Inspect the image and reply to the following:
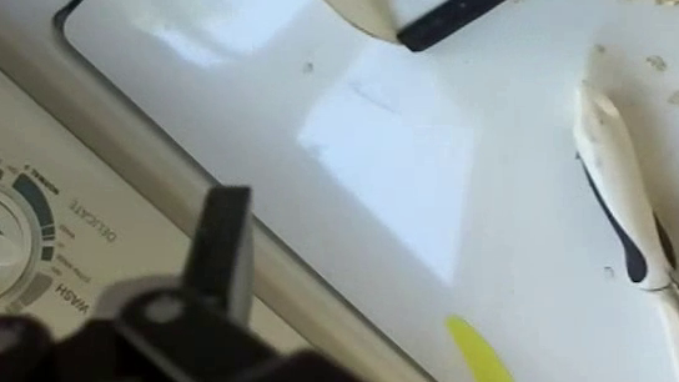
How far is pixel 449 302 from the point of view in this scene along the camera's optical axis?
559 mm

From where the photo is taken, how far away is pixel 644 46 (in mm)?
428

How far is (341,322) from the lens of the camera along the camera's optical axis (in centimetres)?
59.4

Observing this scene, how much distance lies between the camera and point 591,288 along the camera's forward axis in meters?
0.523

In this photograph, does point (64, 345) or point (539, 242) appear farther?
point (539, 242)

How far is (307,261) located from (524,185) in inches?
5.95

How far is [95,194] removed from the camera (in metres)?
0.525

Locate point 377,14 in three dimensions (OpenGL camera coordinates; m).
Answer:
(0.019, 0.087, -0.446)

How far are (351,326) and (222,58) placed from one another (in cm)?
20.0

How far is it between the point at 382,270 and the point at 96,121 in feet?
0.630

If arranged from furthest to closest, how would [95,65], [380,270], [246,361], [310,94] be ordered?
[380,270], [95,65], [310,94], [246,361]

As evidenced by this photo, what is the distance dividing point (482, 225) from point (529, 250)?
0.030 meters

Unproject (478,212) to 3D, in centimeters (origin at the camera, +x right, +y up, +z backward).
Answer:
(7.7, -1.2, -51.0)

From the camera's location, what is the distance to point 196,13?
48.4 centimetres

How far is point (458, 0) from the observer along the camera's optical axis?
0.433m

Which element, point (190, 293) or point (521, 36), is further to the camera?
point (521, 36)

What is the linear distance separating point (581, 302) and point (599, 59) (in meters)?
0.158

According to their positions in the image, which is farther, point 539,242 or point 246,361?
point 539,242

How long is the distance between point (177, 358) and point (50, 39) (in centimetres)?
44.9

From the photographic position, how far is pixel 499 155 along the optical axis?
0.483 meters

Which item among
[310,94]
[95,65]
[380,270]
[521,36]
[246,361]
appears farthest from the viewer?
[380,270]

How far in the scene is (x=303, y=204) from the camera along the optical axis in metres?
0.542

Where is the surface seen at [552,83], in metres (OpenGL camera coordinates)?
(0.104, 0.053, -0.449)
